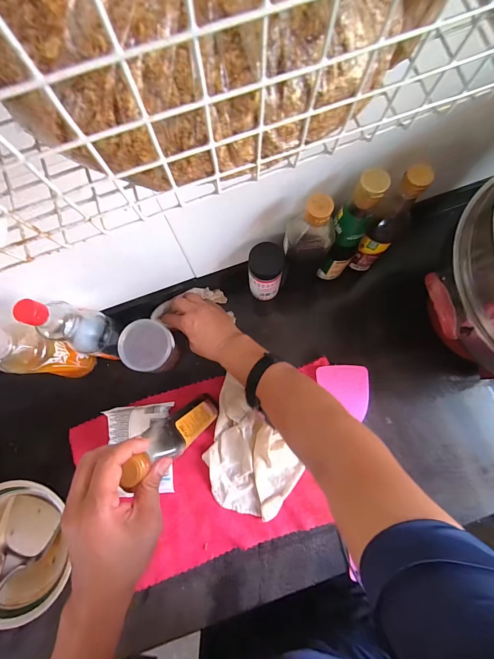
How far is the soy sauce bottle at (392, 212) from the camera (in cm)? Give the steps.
Opposite edges: (429, 165), (357, 271)
Real span ≈ 19.5 cm
Apparent span = √((429 - 357)² + (271 - 165)²) = 128 px
Focal length ≈ 300 px
Distance from the camera = focal length · real span / apparent span = 300 · 19.5 / 128 = 45.7 cm
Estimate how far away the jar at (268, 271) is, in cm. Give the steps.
Opposite edges: (266, 241), (266, 301)
Real span ≈ 10.0 cm
Apparent span = 301 - 241 = 60 px
Distance from the camera = focal length · real span / apparent span = 300 · 10.0 / 60 = 50.0 cm
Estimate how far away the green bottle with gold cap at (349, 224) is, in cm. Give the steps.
Opposite edges: (380, 168), (322, 279)
Real span ≈ 18.6 cm
Apparent span = √((380 - 322)² + (279 - 168)²) = 125 px
Distance from the camera = focal length · real span / apparent span = 300 · 18.6 / 125 = 44.6 cm
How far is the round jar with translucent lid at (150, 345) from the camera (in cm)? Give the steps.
Opposite edges: (117, 346), (176, 346)
Real span ≈ 10.4 cm
Apparent span = 176 - 117 = 59 px
Distance from the camera = focal length · real span / apparent span = 300 · 10.4 / 59 = 52.9 cm
